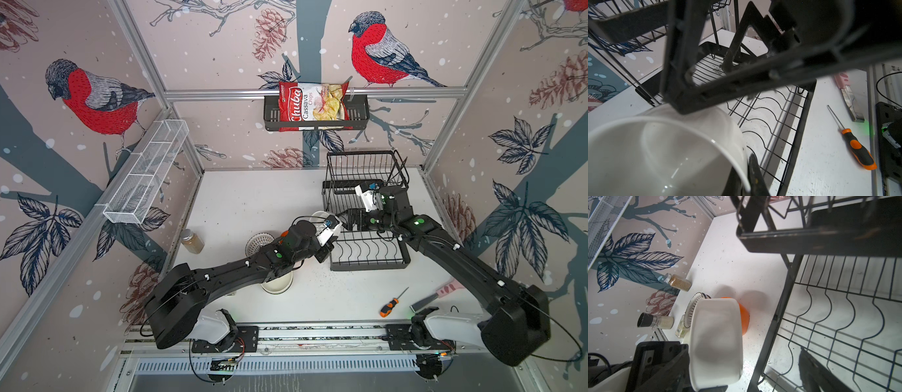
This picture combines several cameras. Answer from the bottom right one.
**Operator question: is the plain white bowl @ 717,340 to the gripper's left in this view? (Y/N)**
Y

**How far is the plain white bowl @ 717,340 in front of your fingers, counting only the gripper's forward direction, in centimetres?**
Around 1.8 centimetres forward.

